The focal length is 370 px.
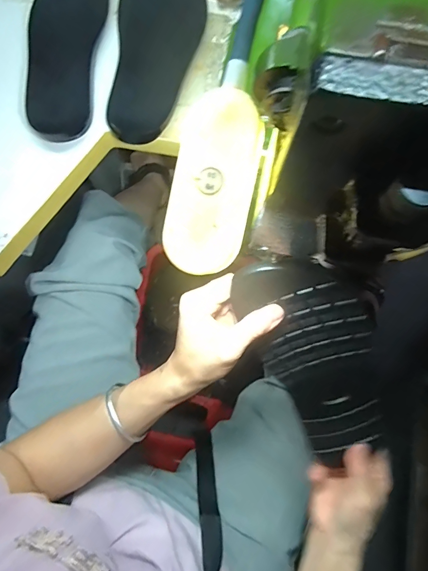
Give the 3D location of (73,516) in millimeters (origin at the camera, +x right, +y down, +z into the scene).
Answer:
(-129, 210, 348)

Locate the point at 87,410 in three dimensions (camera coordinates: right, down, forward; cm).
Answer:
(-12.7, 12.4, 37.4)

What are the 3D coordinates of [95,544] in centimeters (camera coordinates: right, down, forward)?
(-9.8, 21.3, 31.7)

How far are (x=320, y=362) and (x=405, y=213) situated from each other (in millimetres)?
260

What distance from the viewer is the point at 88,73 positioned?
465mm

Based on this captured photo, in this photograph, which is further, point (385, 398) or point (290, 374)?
point (385, 398)

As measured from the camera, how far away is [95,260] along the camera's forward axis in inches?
21.23

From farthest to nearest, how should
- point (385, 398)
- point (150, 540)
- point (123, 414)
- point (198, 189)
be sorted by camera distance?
point (385, 398) > point (150, 540) > point (123, 414) > point (198, 189)

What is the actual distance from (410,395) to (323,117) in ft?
3.30

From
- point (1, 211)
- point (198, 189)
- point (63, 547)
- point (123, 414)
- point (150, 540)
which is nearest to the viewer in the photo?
point (198, 189)

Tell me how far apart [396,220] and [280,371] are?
263 millimetres

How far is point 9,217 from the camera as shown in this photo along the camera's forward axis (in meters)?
0.46

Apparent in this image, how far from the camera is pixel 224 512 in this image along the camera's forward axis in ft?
1.59

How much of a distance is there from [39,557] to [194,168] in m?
0.28

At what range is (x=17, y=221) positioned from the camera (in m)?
0.45

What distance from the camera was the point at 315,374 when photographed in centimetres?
36.2

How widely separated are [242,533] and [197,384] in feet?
0.86

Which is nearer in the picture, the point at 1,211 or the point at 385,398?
the point at 1,211

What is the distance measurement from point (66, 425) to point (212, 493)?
0.736 ft

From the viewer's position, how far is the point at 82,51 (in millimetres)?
462

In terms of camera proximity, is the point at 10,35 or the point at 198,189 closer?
the point at 198,189

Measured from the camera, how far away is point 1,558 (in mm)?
245

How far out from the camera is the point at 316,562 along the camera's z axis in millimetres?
418
